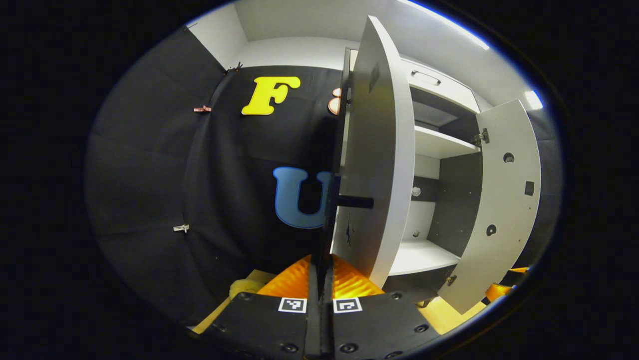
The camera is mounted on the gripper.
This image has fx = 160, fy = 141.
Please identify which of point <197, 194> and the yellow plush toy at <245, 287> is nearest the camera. Should be the yellow plush toy at <245, 287>.
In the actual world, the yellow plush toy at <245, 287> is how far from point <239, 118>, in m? It's about 0.846 meters.
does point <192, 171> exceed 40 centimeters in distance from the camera yes
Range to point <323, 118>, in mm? Close to 680 millimeters.
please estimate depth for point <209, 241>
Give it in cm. Around 65.8 centimeters.
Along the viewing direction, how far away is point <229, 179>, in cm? I'd say 65.7 centimeters.
